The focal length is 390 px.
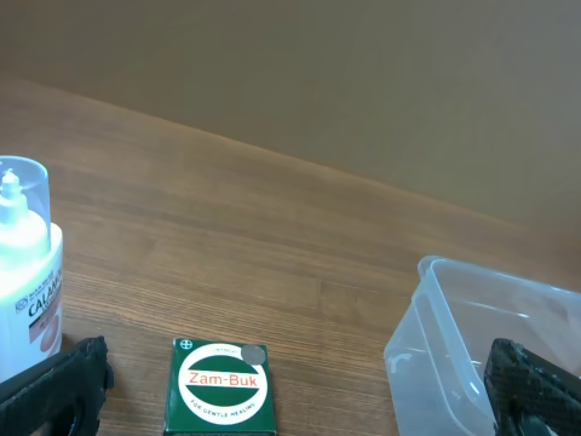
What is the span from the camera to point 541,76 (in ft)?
1.765

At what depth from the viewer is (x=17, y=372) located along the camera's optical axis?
7.75 inches

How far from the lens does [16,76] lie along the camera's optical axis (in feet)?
1.849

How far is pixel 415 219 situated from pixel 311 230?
19.2cm

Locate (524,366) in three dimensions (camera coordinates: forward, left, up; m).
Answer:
(0.078, -0.048, -0.030)

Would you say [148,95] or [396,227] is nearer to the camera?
[396,227]

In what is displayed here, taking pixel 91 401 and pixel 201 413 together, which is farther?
pixel 201 413

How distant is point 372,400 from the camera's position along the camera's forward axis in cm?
29.5

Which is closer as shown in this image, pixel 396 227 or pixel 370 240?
pixel 370 240

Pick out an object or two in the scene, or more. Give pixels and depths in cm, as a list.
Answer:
- container (446,317): 24.4 cm

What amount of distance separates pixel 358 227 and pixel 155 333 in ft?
0.966

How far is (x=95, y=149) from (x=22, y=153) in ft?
0.238

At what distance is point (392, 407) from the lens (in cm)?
29.6

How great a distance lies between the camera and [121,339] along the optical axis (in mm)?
276

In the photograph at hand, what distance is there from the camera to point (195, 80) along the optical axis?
0.561 meters

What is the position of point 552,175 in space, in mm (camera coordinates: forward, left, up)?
(623, -426, 70)

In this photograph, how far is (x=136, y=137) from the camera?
20.64 inches

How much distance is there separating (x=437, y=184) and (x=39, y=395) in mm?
643
